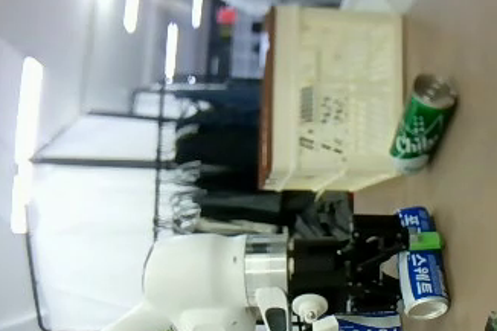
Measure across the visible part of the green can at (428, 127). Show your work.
True size ≈ 5.4 cm
Edges: (402, 118), (444, 133)
Size in pixels = √((444 - 402)² + (133 - 118)²) = 45 px
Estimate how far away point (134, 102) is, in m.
4.545
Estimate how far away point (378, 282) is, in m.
0.666
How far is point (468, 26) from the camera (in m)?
0.589
